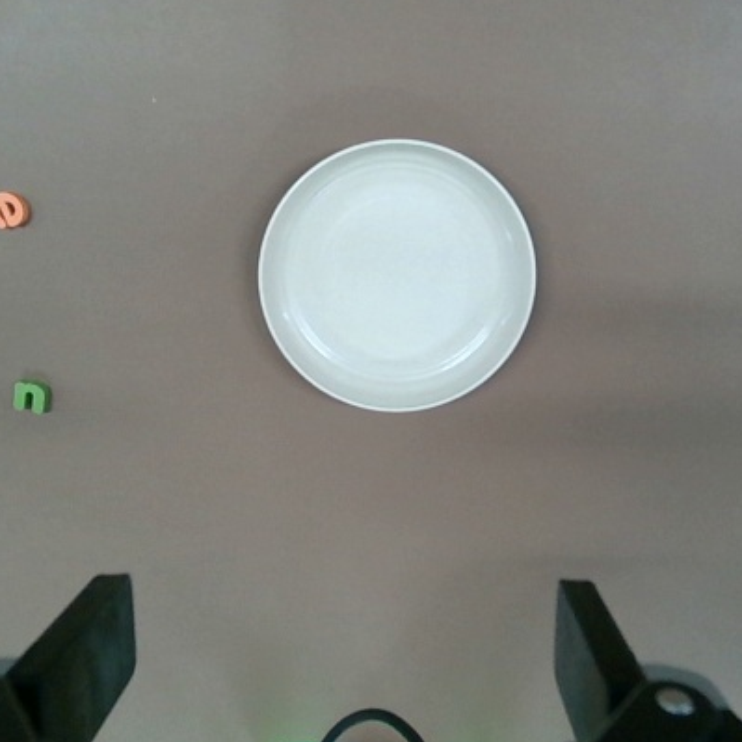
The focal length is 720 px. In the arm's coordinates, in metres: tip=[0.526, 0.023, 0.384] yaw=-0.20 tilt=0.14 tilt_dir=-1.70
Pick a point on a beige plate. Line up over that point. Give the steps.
Beige plate: at (395, 276)
Going straight down, the gripper lands at: (374, 285)
Gap right in the image ≈ 0.016 m
Gap up in the image ≈ 0.007 m
Image right, in the arm's axes = (cos(yaw), sin(yaw)) = (cos(-0.20), sin(-0.20)) = (0.980, -0.199)
Image up, in the arm's axes = (-sin(yaw), cos(yaw)) = (0.199, 0.980)
Move = gap right × image right + gap up × image up = 0.016 × (0.980, -0.199) + 0.007 × (0.199, 0.980) = (0.017, 0.004) m
Target = tip + move = (0.526, 0.023) + (0.017, 0.004) = (0.543, 0.027) m
Distance to move = √(0.017² + 0.004²) = 0.017 m
Lined up already (within 0.02 m)? 0.017 < 0.02, so yes
